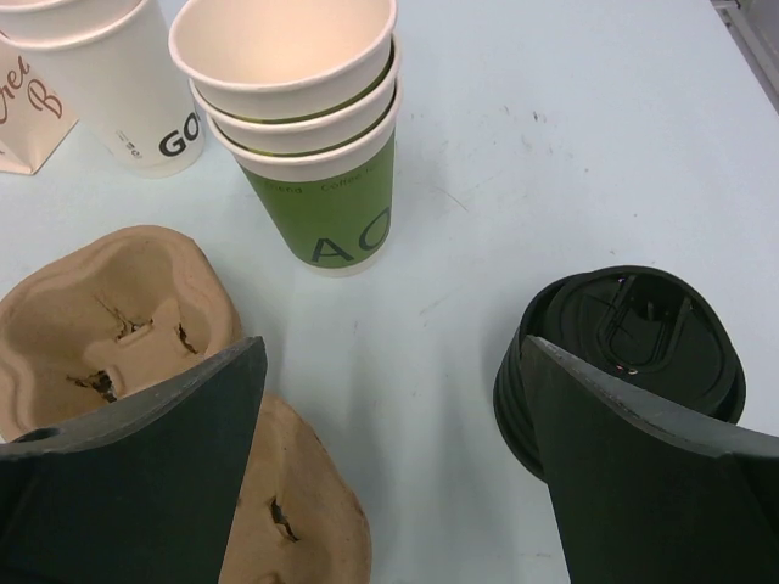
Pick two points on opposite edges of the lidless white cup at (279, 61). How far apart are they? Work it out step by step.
Real size ≈ 7.6 cm
Opposite edges: (174, 61), (386, 61)
Apparent size = 386 - 174 = 212 px
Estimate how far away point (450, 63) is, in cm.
38.6
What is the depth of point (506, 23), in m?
0.41
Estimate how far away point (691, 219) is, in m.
0.29
